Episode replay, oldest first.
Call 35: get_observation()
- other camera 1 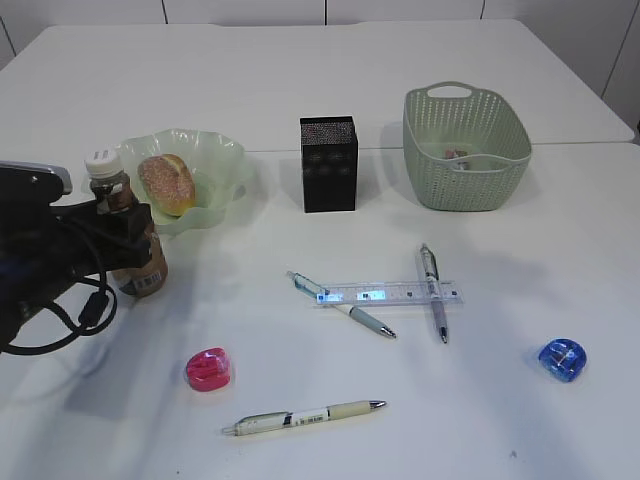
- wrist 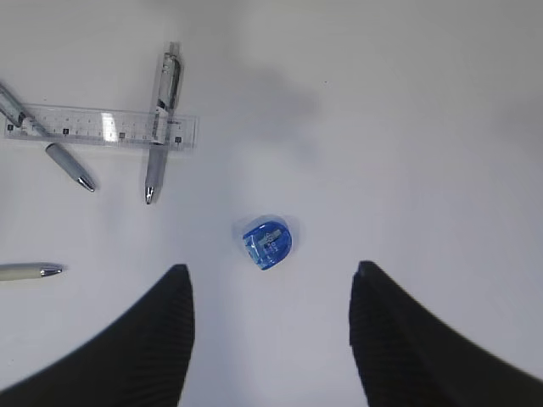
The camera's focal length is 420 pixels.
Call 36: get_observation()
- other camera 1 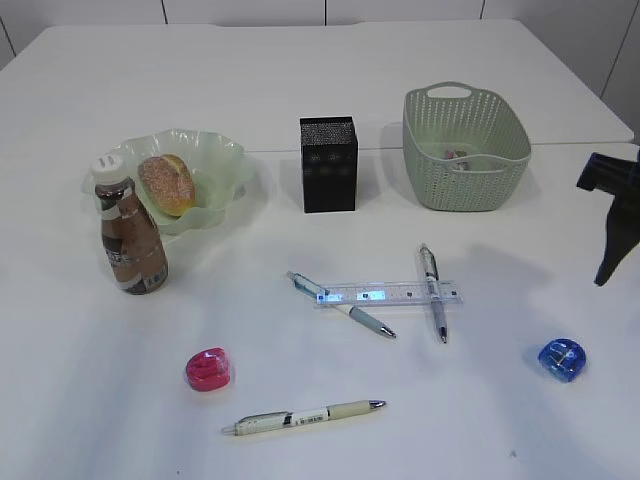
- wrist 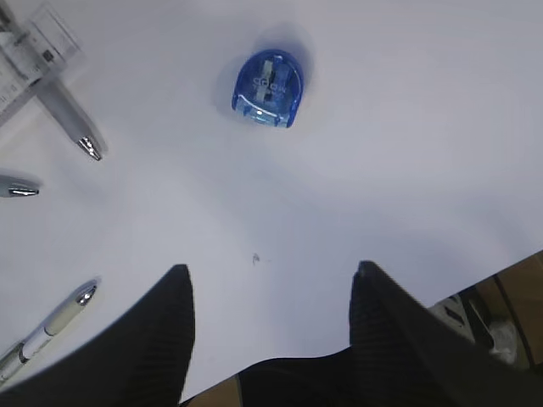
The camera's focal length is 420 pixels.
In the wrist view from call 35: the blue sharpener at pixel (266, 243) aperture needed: 0.04 m.
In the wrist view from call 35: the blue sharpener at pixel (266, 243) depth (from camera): 0.36 m.
